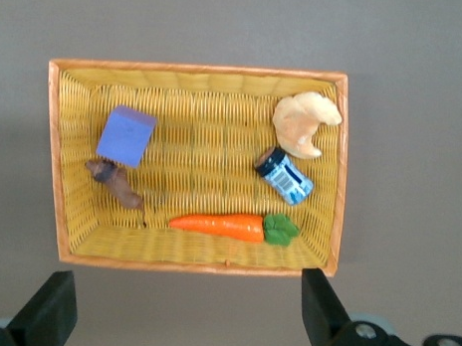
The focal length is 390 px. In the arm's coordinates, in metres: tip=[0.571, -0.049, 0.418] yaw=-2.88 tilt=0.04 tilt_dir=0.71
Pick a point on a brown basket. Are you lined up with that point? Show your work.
Brown basket: at (211, 110)
Spot straight below the gripper: (216, 137)
Gap right in the image ≈ -0.007 m
Gap up in the image ≈ 0.040 m
Image right, in the arm's axes = (cos(yaw), sin(yaw)) = (cos(-2.88), sin(-2.88)) = (-0.966, -0.259)
Image up, in the arm's axes = (-sin(yaw), cos(yaw)) = (0.259, -0.966)
Move = gap right × image right + gap up × image up = -0.007 × (-0.966, -0.259) + 0.040 × (0.259, -0.966) = (0.017, -0.037) m
New position = tip + move = (0.571, -0.049) + (0.017, -0.037) = (0.588, -0.086) m
Distance to move = √(0.017² + (-0.037)²) = 0.041 m
Lined up (within 0.02 m)? 0.041 ≥ 0.02, so no
